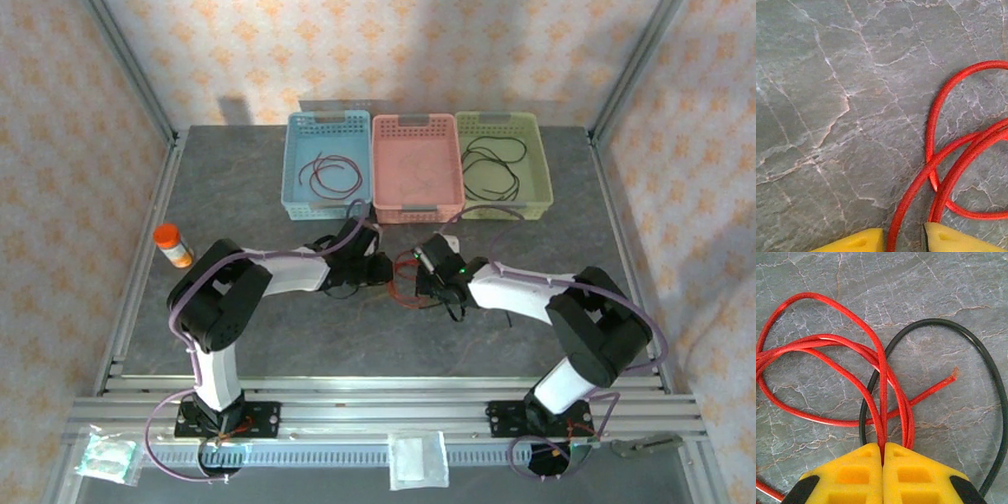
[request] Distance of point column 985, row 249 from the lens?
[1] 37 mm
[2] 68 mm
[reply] 2
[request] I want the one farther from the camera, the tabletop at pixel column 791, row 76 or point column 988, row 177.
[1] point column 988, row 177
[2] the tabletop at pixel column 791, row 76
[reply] 1
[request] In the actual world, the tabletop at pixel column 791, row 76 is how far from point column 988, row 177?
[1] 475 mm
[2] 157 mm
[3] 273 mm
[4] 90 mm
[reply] 4
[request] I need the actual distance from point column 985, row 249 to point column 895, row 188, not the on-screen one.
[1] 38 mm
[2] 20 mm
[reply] 1
